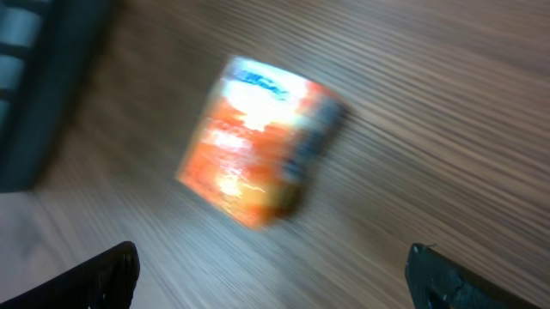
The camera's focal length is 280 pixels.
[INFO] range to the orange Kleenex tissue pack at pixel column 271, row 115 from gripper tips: 2.3 inches
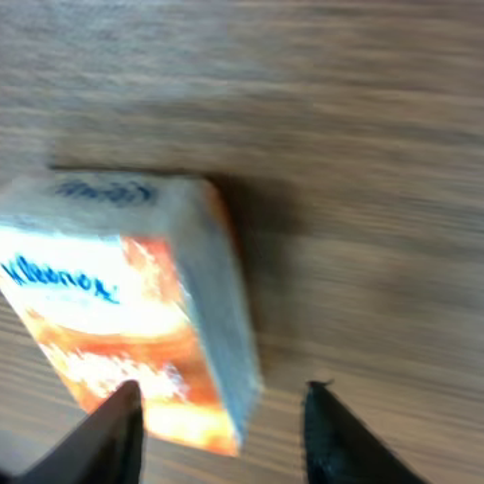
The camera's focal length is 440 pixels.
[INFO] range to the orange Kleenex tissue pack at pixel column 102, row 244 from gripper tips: 1.7 inches
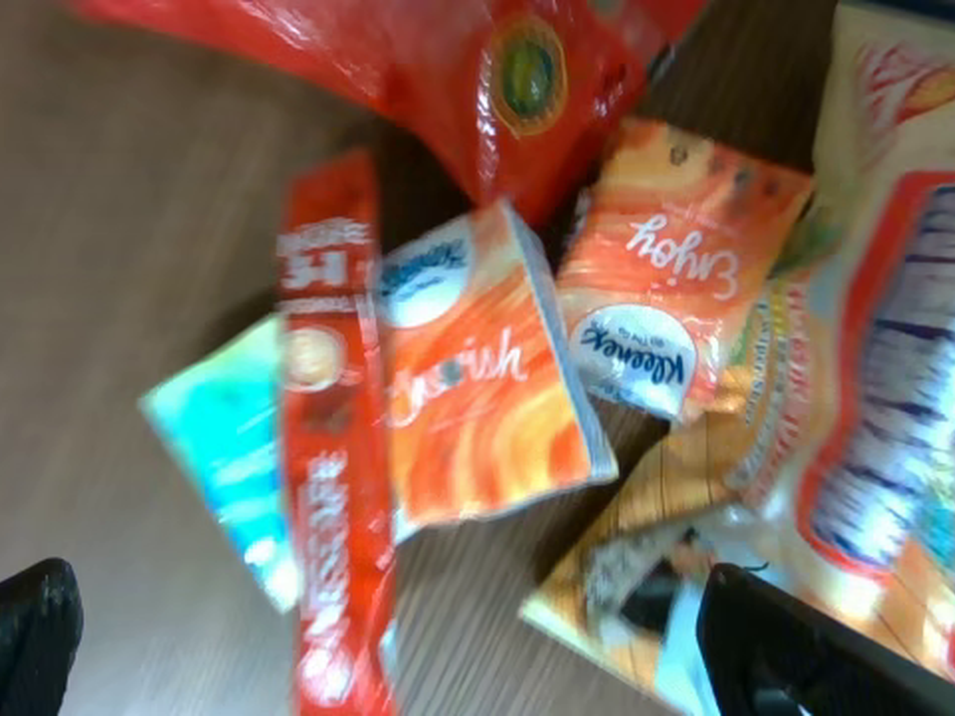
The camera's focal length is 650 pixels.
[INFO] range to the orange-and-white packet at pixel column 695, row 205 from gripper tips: 4.9 inches
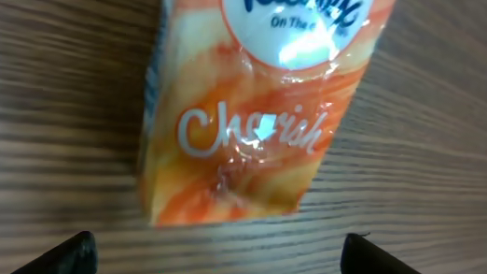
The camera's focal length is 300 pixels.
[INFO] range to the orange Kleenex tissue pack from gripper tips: 2.6 inches
